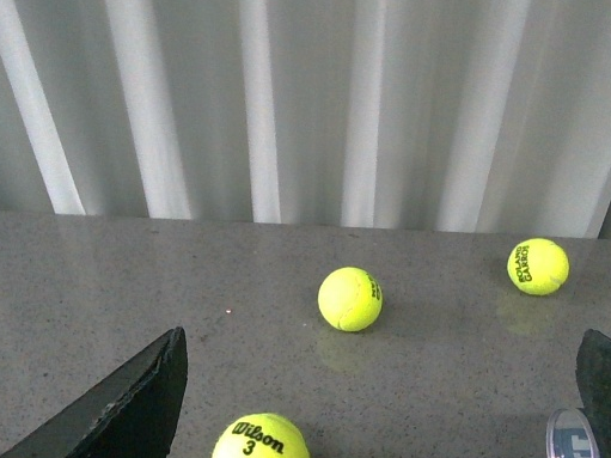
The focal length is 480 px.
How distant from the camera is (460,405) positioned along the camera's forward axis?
0.421 m

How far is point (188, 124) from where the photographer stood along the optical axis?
0.665 m

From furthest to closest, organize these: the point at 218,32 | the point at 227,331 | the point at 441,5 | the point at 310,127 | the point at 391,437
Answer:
the point at 310,127 > the point at 218,32 > the point at 441,5 > the point at 227,331 > the point at 391,437

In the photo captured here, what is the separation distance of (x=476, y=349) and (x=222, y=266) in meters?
0.322

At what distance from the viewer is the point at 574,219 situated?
2.260ft

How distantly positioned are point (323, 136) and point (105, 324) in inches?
14.37

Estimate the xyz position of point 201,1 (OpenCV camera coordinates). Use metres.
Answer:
(-0.125, -0.275, 0.594)

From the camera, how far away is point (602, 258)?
652mm

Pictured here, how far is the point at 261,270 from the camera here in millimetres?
606

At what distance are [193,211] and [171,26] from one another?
25.6cm

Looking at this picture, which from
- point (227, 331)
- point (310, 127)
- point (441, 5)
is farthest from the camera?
point (310, 127)

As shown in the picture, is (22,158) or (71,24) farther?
(22,158)

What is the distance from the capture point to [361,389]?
0.437m

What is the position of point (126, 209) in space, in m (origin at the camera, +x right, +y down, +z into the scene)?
(-0.281, -0.029, 0.767)

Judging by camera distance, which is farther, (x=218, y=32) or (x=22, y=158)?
(x=22, y=158)

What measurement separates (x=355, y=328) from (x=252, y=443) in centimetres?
19.6

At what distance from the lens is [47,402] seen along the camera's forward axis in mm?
421

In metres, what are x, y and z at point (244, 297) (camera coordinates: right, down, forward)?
(-0.070, 0.079, 0.557)

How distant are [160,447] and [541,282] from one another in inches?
21.53

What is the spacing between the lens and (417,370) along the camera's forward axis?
1.508 ft

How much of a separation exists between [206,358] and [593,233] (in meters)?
0.594

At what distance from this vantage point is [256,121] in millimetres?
642

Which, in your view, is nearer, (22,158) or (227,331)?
(227,331)
